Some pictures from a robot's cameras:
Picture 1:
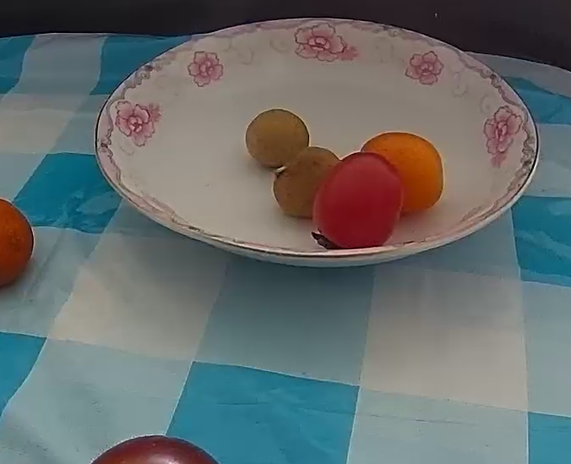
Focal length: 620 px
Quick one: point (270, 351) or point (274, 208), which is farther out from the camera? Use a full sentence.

Out of point (274, 208) and point (270, 351), the one further from the camera is point (274, 208).

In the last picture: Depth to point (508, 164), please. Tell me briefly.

The photo places point (508, 164) at a depth of 9.2 in.

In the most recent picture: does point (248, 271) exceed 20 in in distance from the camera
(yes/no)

no

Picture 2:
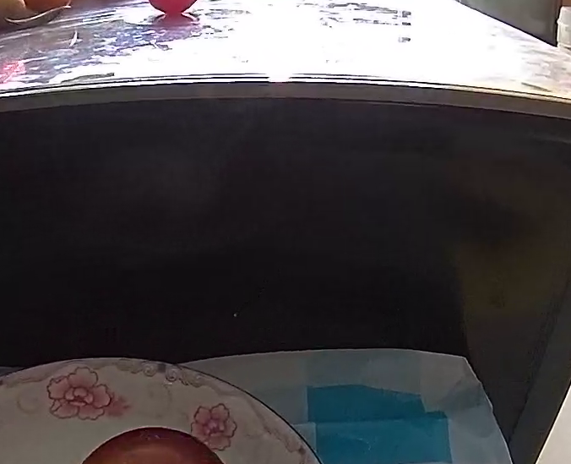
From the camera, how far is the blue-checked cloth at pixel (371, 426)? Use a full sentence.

The blue-checked cloth at pixel (371, 426) appears at a camera distance of 9.3 in.

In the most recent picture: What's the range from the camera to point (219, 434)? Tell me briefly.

Point (219, 434) has a depth from the camera of 8.5 in.

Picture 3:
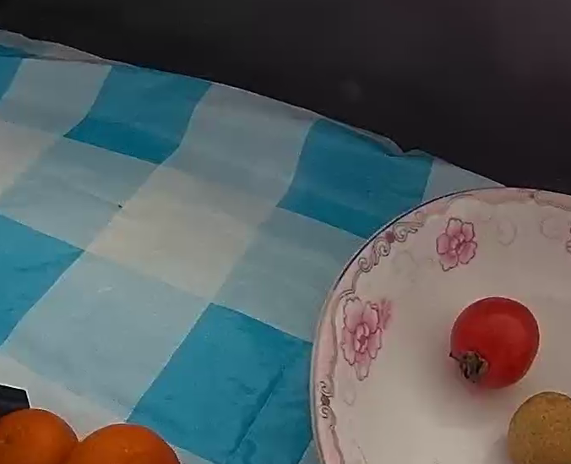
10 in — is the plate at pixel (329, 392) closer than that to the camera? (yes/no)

yes

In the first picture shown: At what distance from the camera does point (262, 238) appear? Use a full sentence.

Relative to the camera, point (262, 238) sits at a depth of 9.1 in.

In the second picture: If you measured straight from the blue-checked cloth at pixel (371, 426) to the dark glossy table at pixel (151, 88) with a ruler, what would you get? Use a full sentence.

The Euclidean distance from the blue-checked cloth at pixel (371, 426) to the dark glossy table at pixel (151, 88) measures 5.9 in.

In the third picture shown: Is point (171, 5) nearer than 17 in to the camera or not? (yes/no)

yes

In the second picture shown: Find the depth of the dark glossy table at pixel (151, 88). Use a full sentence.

The distance from the camera to the dark glossy table at pixel (151, 88) is 7.7 in.

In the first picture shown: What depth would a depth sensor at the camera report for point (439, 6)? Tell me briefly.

From the lens, point (439, 6) is about 12.8 in away.

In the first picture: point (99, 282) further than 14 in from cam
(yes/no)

no

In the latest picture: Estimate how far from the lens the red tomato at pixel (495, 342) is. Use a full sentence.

Measured from the camera, the red tomato at pixel (495, 342) is 7.1 in away.

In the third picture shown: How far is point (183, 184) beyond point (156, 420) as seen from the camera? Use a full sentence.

The difference in camera distance, point (183, 184) minus point (156, 420), is 3.1 in.

